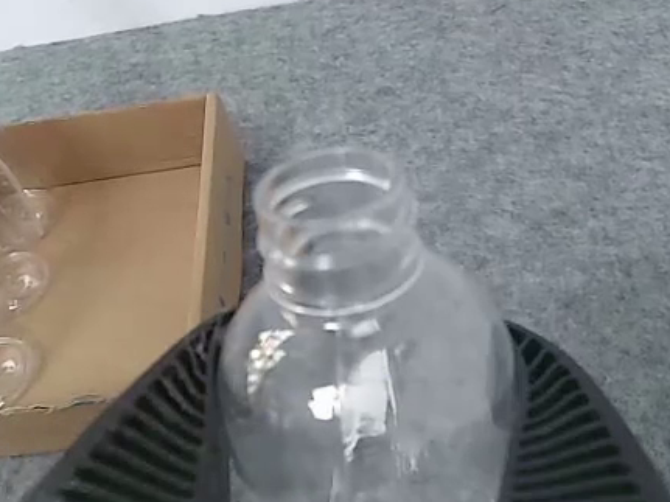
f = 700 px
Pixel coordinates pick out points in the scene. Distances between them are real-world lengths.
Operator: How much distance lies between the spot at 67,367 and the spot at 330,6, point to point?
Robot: 30 cm.
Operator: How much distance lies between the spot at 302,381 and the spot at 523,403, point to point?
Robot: 3 cm.
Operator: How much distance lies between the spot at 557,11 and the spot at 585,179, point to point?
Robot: 15 cm.
